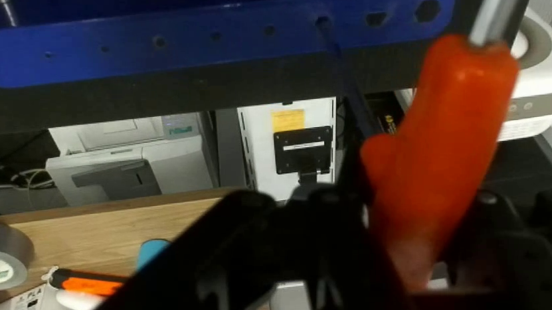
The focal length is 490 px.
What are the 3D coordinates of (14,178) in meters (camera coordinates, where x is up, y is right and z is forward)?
(-0.072, -0.785, 1.481)

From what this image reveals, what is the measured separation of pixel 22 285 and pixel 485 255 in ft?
2.784

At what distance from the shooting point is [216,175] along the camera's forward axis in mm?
1197

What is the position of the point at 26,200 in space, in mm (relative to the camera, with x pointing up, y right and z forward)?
(-134, -725, 1432)

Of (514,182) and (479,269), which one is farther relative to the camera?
(514,182)

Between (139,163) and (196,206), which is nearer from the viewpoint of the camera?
(196,206)

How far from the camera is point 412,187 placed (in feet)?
0.384

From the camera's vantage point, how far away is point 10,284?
73.9 cm

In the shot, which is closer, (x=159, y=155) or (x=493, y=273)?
(x=493, y=273)

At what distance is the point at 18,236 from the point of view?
71.4 cm

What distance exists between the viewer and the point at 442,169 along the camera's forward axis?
11.1 centimetres

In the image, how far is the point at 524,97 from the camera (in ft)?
2.805

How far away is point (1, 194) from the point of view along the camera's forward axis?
146.3 cm

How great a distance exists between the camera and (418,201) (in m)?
0.118

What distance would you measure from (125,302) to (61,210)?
2.270ft

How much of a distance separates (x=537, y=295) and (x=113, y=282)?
805mm

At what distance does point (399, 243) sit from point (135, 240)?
67.6cm
